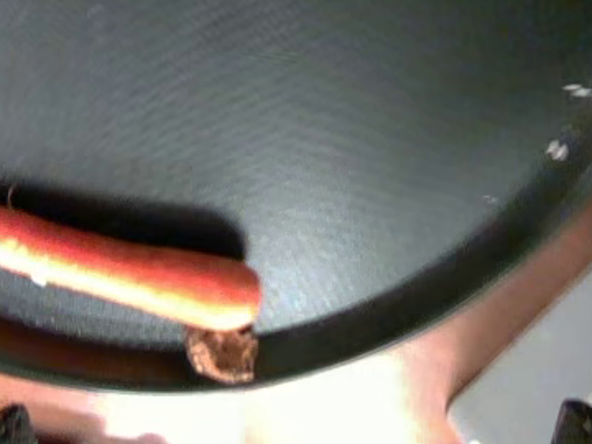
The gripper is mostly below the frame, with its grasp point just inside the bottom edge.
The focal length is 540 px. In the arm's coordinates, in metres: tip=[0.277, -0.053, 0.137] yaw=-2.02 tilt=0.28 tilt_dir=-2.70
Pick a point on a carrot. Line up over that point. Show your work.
Carrot: at (102, 267)
Where the gripper would land: (217, 117)
Error right in the picture ~ -0.054 m
Error up in the picture ~ -0.057 m
Picture right, in the arm's axes = (cos(yaw), sin(yaw)) = (cos(-2.02), sin(-2.02)) = (-0.434, -0.901)
Picture up, in the arm's axes = (-sin(yaw), cos(yaw)) = (0.901, -0.434)
Move = error right * picture right + error up * picture up = -0.054 * (-0.434, -0.901) + (-0.057) * (0.901, -0.434) = (-0.028, 0.073) m
Goal = tip + move = (0.277, -0.053) + (-0.028, 0.073) = (0.249, 0.020) m
Distance to move = sqrt((-0.028)**2 + 0.073**2) = 0.078 m
Lined up already (within 0.02 m)? 0.078 >= 0.02, so no
